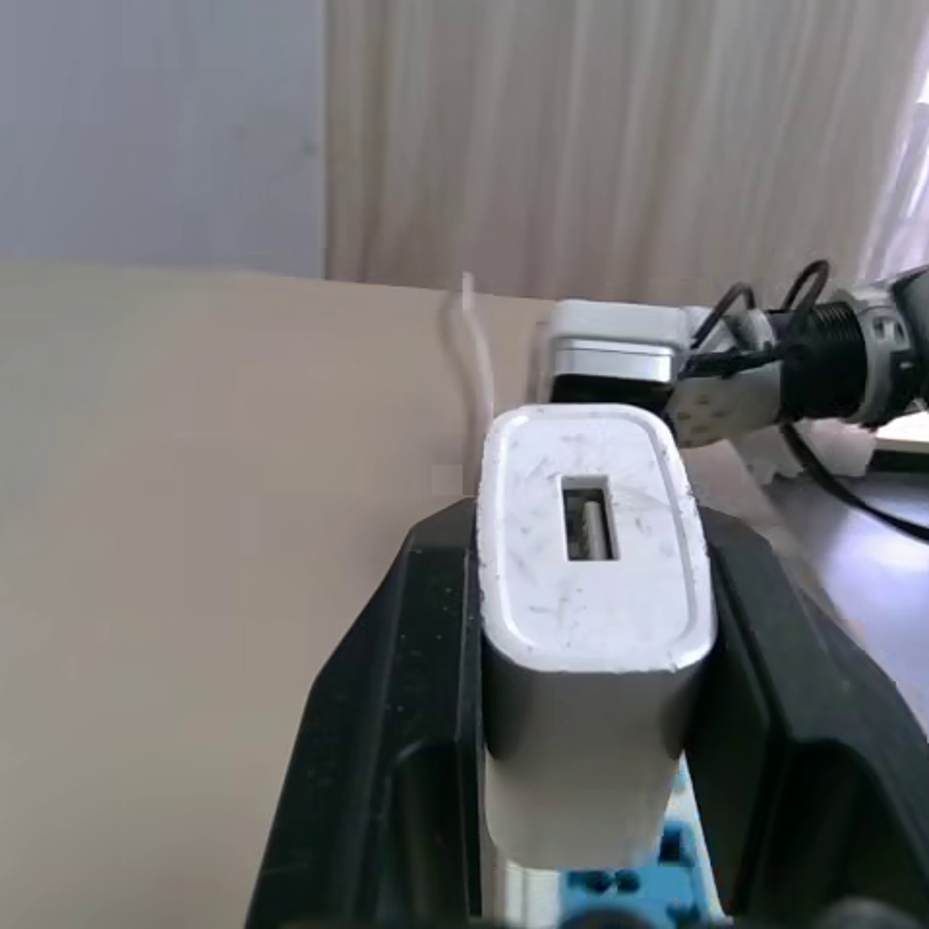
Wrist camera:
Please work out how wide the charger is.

0.021 m

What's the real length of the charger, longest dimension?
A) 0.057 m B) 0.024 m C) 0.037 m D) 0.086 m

A

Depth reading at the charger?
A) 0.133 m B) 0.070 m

B

